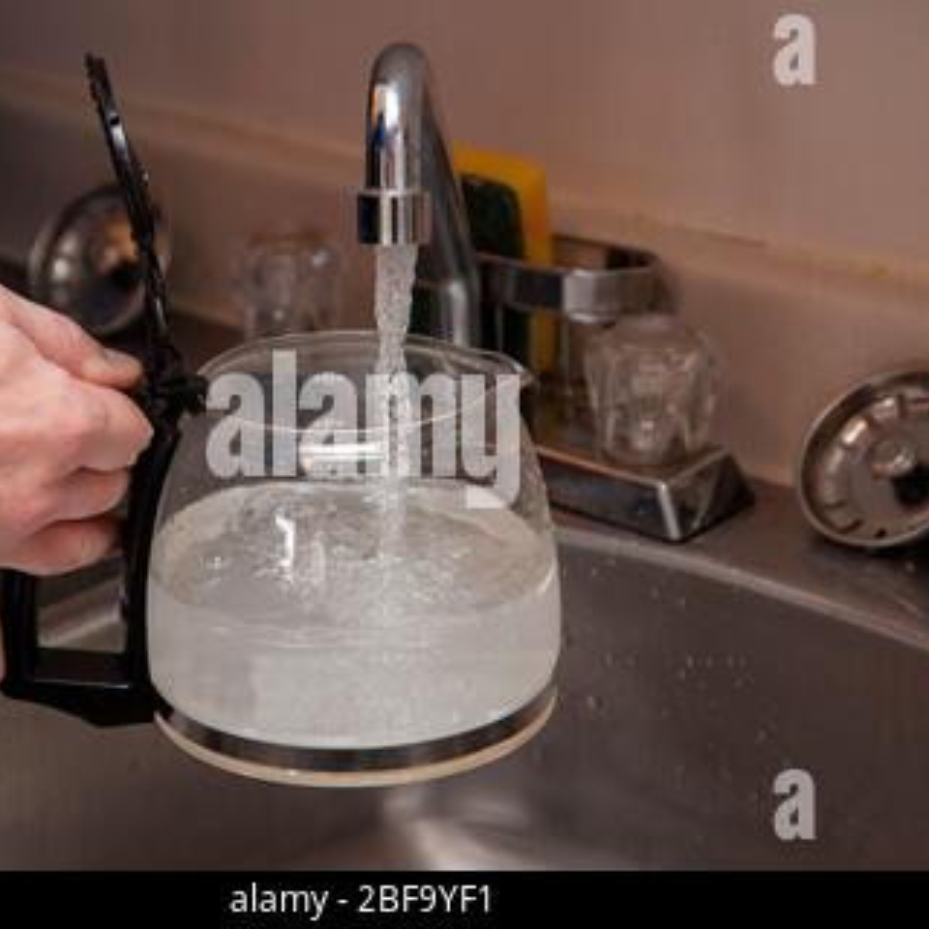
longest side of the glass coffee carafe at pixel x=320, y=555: 9.9 inches
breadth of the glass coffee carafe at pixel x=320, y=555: 6.7 inches
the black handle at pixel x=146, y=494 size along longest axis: 8.2 inches
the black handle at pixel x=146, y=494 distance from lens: 32.6 inches
